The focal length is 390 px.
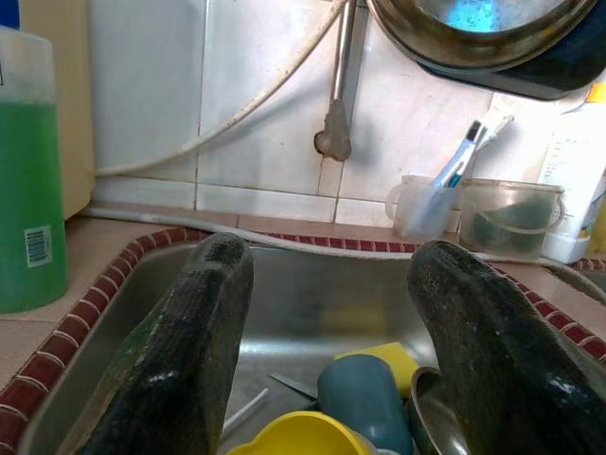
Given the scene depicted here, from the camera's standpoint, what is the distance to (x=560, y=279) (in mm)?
496

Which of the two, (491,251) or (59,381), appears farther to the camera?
(491,251)

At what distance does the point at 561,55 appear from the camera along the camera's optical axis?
18.25 inches

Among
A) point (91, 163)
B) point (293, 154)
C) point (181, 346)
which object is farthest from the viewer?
point (293, 154)

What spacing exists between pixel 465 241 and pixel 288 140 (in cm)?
26.2

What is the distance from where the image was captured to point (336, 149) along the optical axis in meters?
0.436

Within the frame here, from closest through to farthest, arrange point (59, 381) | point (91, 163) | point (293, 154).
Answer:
point (59, 381)
point (91, 163)
point (293, 154)

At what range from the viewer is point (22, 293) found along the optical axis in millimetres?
248

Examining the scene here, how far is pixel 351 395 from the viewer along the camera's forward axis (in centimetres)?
35.5

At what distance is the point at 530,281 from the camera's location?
1.429 ft

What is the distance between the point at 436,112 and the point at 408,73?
0.065m

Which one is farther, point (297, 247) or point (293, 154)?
point (293, 154)

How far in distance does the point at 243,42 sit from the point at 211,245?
42.8 centimetres

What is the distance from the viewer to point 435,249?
98 millimetres

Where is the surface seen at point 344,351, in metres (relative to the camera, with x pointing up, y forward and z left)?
(-0.162, 0.489, -0.049)

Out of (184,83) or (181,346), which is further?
(184,83)

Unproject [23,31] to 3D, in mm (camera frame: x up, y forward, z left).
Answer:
(112, 223, 164)

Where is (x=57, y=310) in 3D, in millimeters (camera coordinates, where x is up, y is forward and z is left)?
(-59, 259, 169)

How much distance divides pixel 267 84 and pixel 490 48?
262 mm

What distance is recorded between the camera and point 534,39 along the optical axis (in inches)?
17.15

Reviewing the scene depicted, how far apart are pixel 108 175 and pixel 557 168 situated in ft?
1.887

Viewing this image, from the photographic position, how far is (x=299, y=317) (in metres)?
0.478

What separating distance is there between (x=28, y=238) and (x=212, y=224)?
20.9 cm
